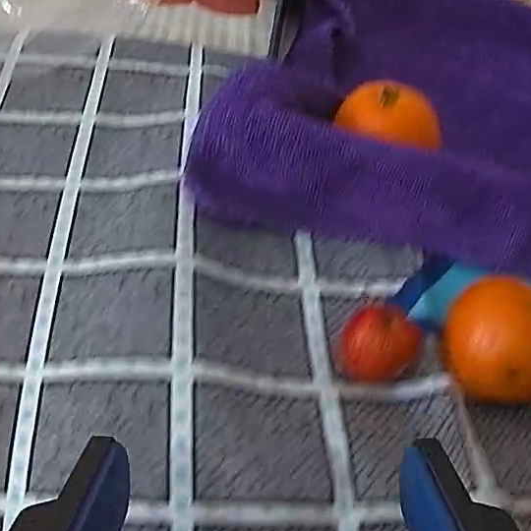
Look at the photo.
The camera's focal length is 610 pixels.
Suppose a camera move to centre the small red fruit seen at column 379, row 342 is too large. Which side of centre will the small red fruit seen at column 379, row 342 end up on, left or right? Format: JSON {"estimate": "left"}
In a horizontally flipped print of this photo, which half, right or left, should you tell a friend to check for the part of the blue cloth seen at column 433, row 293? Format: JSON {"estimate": "left"}
